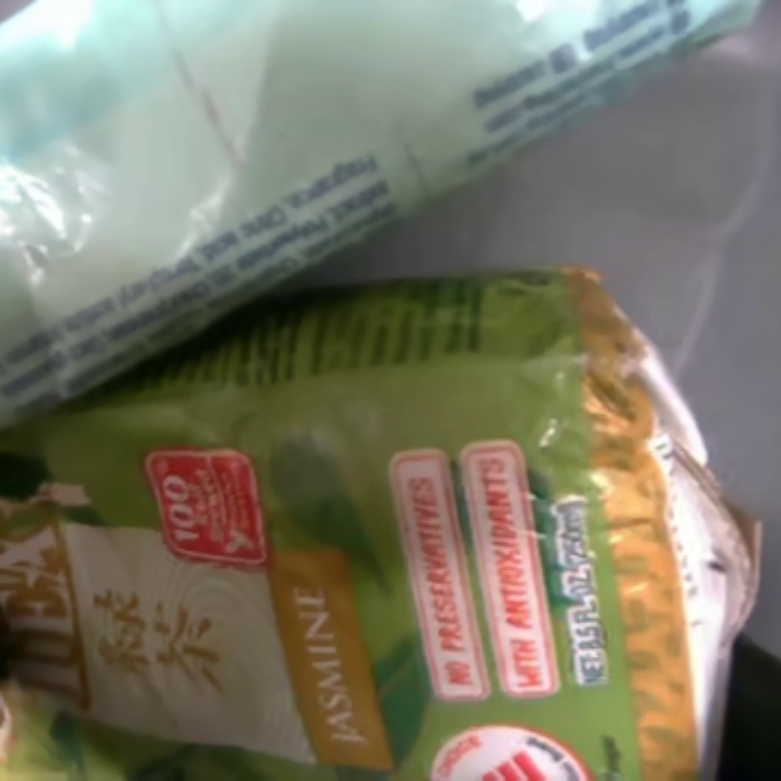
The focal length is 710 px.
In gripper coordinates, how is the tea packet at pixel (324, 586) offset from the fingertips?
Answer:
Right by 0 inches, up by 1 inch, back by 1 inch
